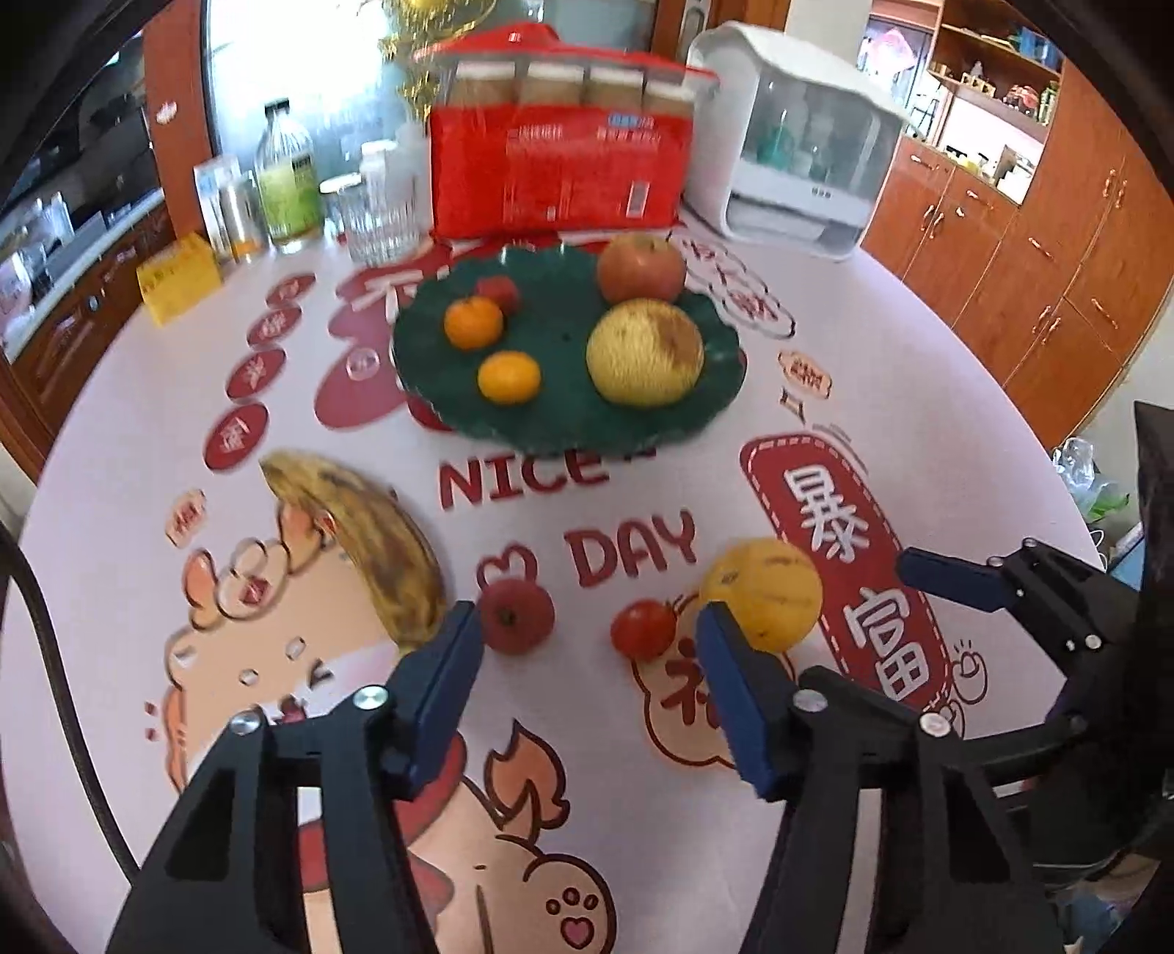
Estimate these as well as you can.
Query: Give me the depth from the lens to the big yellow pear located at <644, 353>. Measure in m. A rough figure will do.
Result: 0.23 meters
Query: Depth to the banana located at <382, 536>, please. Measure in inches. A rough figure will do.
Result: 7 inches
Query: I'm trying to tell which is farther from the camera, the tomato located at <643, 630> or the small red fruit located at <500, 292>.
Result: the small red fruit
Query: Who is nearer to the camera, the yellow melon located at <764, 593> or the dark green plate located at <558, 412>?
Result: the yellow melon
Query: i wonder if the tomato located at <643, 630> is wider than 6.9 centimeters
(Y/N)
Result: N
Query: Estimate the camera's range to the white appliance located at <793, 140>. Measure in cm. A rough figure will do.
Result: 37 centimeters
